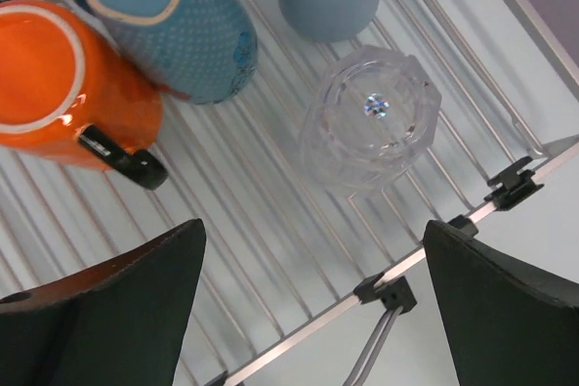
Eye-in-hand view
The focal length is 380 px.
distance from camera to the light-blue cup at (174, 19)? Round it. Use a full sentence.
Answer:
Seen from the camera, the light-blue cup at (174, 19) lies at a depth of 18cm.
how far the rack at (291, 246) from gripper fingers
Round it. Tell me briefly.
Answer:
Distance from the fingertips to the rack: 17cm.
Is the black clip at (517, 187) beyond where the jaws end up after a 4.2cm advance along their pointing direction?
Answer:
yes
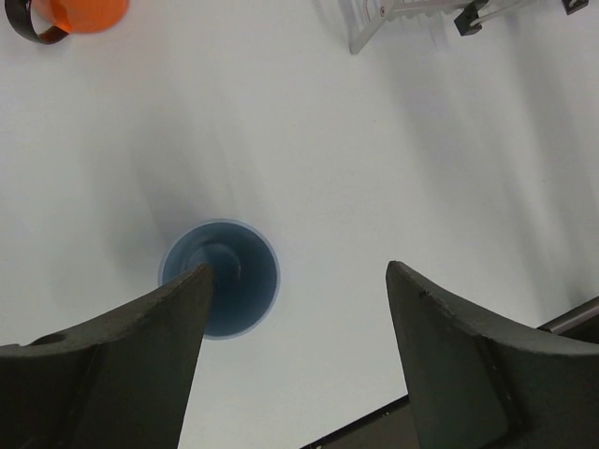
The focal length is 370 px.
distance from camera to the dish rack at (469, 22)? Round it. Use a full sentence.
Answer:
Seen from the camera, the dish rack lies at a depth of 37cm.
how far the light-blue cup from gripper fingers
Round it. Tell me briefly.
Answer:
Distance from the fingertips to the light-blue cup: 19cm.
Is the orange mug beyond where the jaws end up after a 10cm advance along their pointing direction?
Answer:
yes
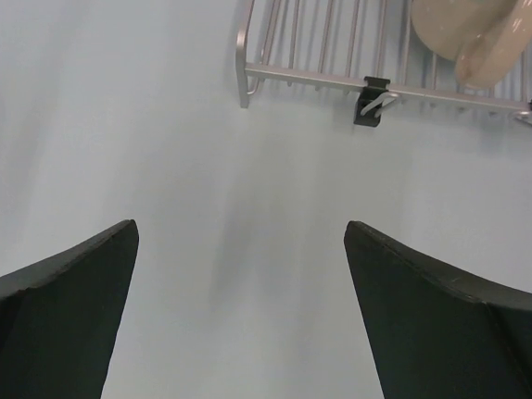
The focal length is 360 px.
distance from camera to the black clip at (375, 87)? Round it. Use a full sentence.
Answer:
Seen from the camera, the black clip at (375, 87) lies at a depth of 27cm.
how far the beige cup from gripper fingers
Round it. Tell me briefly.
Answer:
Distance from the fingertips to the beige cup: 24cm.
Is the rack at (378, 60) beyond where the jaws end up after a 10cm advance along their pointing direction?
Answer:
yes
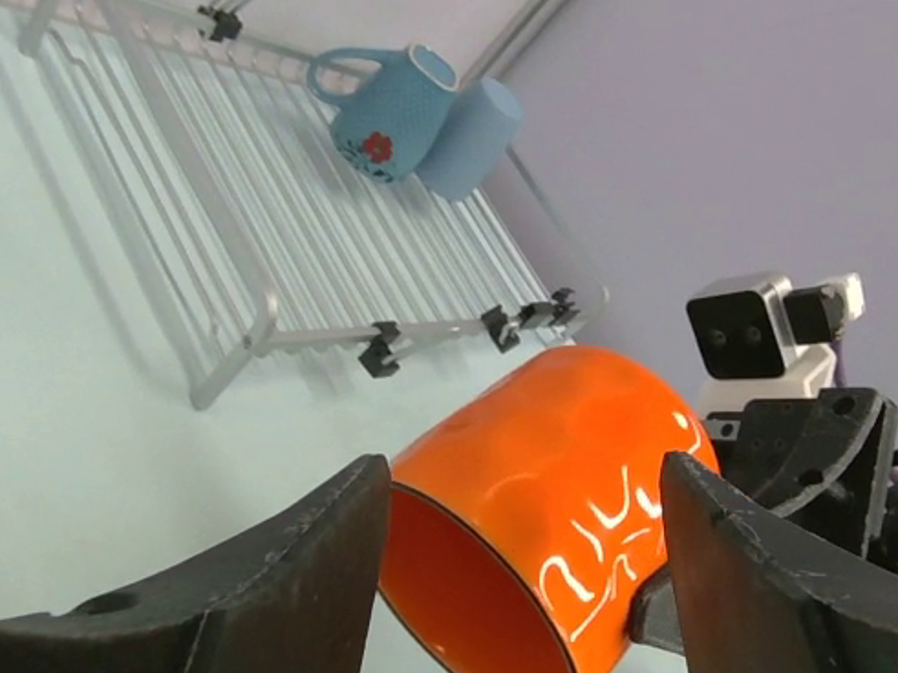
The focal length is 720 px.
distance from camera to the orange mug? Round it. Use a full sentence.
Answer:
Seen from the camera, the orange mug lies at a depth of 18cm.
